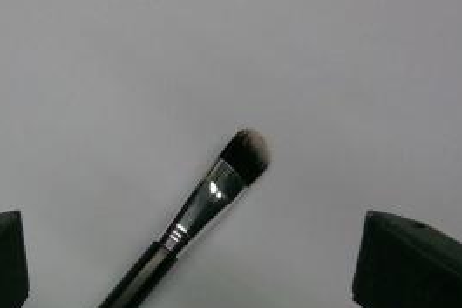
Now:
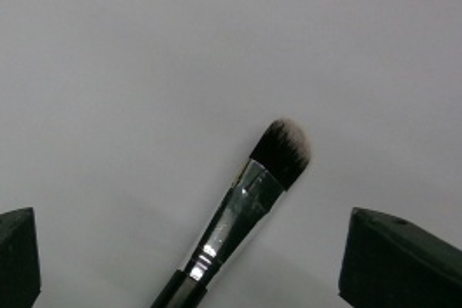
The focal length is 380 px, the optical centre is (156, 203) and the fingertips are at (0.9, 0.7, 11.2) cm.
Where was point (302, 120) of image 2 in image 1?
[264, 132]
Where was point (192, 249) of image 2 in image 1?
[167, 225]
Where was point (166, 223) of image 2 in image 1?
[148, 205]
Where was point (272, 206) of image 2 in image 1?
[235, 197]
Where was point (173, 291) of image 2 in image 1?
[147, 260]
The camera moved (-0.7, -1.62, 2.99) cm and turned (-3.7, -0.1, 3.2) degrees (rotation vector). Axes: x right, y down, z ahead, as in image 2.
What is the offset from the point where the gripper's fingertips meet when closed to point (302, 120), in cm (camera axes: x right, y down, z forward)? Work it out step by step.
Same point in image 1: (264, 132)
Lens distortion: small
With the camera's turn undone = (264, 132) rotated by (3.7, 0.1, -3.2) degrees = (261, 100)
Parallax in x = 261 − 302 = -41 px
Pixels from centre = 261 − 156 = 105 px
Depth = (focal length × move right − pixels from centre × move ahead) / parallax = (380 × (-0.7) − 105 × 2.99) / (-41) = (-266 − 313.95) / (-41) = -579.95 / (-41) = 14.1 cm
Right of the camera = (x − centre x) × depth / focal length = (302 − 156) × 14.1 / 380 = 5.4 cm
Down from the camera = (y − centre y) × depth / focal length = (120 − 203) × 14.1 / 380 = -3.1 cm
From the fingertips = (right, down, depth) − fingertips = (5.4, -3.1, 14.1) − (0.9, 0.7, 11.2) = (4.5, -3.8, 2.9) cm
Between the fingers? no
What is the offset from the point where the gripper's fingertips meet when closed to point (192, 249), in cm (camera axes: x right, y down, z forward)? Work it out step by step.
Same point in image 1: (167, 225)
Lens distortion: small
With the camera's turn undone = (167, 225) rotated by (3.7, 0.1, -3.2) degrees = (168, 200)
Parallax in y = 200 − 249 = -49 px
Pixels from centre = 200 − 203 = -3 px
Depth = (focal length × move down − pixels from centre × move ahead) / parallax = (380 × (-1.62) − (-3) × 2.99) / (-49) = (-615.6 − (-8.97)) / (-49) = -606.63 / (-49) = 12.4 cm
Right of the camera = (x − centre x) × depth / focal length = (192 − 156) × 12.4 / 380 = 1.2 cm
Down from the camera = (y − centre y) × depth / focal length = (249 − 203) × 12.4 / 380 = 1.5 cm
From the fingertips = (right, down, depth) − fingertips = (1.2, 1.5, 12.4) − (0.9, 0.7, 11.2) = (0.3, 0.8, 1.2) cm
Between the fingers? maybe
